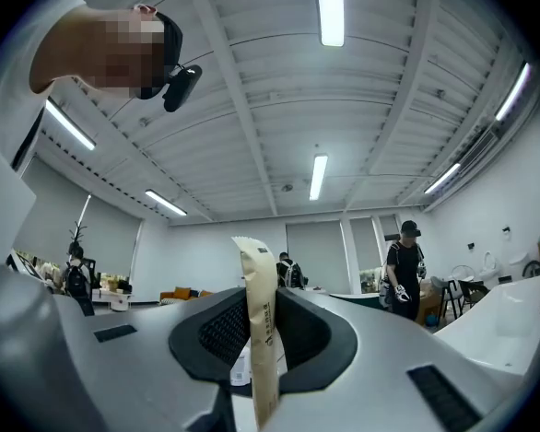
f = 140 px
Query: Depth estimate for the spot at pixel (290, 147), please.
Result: Approximately 1.996 metres.
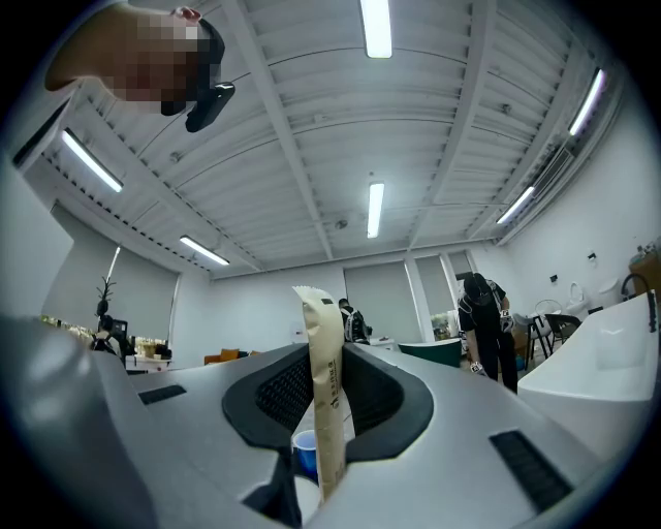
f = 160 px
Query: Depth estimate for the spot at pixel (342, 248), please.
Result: Approximately 3.706 metres.
